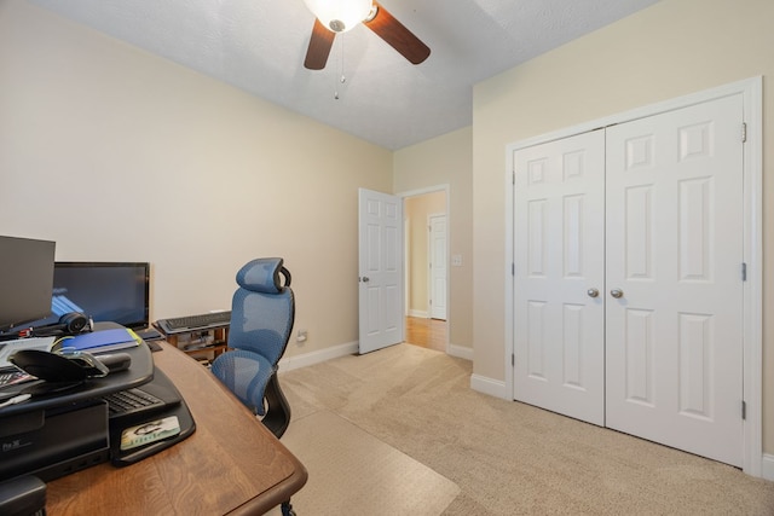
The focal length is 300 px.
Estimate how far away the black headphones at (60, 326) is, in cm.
137.4
